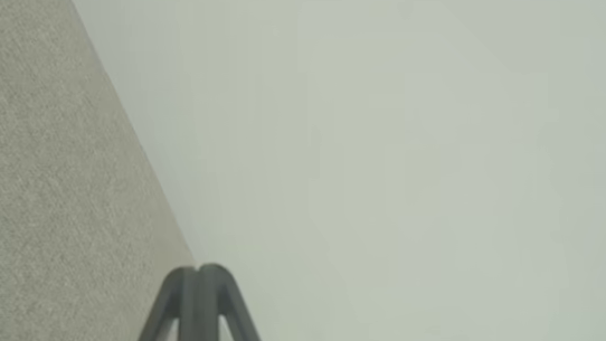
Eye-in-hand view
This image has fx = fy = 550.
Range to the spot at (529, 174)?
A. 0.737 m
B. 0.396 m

A

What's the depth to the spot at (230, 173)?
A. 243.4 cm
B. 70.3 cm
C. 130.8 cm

B

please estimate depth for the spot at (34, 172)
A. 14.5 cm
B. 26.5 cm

B

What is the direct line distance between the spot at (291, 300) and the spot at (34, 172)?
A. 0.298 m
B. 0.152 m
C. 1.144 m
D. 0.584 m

D

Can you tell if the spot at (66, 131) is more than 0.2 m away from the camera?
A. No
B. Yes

B

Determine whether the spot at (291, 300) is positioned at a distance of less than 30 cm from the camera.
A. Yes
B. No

B

